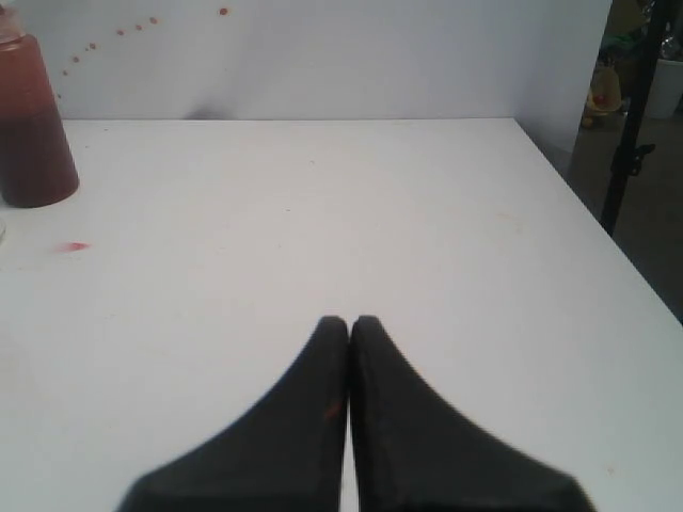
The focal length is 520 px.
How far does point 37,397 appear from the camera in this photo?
321 millimetres

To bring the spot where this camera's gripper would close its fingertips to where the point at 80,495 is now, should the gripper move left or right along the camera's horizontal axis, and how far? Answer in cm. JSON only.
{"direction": "left", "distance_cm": 13.4}

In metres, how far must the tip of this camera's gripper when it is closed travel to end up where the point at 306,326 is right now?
0.26

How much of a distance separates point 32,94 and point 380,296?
13.51 inches

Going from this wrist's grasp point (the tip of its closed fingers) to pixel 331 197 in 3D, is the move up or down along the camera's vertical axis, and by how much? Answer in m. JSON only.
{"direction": "up", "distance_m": 0.070}

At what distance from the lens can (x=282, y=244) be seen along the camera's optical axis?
0.46m

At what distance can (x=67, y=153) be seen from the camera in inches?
20.15

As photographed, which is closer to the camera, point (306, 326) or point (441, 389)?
point (441, 389)

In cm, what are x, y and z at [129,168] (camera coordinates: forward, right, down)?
(58.0, -23.1, -7.3)

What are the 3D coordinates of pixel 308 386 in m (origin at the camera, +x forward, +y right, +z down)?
(0.085, -0.005, 0.025)

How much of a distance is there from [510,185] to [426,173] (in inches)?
3.51

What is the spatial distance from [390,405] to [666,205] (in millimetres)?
2225

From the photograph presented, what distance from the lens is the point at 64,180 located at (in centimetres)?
51.3

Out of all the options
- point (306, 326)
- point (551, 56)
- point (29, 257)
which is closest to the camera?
point (306, 326)

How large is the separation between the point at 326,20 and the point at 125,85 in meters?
0.27

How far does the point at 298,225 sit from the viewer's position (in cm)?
48.7

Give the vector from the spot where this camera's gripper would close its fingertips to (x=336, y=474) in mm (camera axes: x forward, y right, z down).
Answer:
(-59, -2, -6)

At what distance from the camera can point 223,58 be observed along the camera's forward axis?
0.66 metres

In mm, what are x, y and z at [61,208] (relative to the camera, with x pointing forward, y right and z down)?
(507, -267, -25)

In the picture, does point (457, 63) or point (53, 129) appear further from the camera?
point (457, 63)

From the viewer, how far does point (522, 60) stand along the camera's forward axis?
0.66m

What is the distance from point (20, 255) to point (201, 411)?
0.24 meters

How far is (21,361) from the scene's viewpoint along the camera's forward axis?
1.133 feet

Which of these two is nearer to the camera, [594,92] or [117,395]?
[117,395]

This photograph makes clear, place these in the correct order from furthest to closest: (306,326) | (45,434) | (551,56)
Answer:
(551,56), (306,326), (45,434)

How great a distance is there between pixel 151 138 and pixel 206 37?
0.457 ft

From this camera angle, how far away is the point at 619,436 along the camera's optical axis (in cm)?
30.5
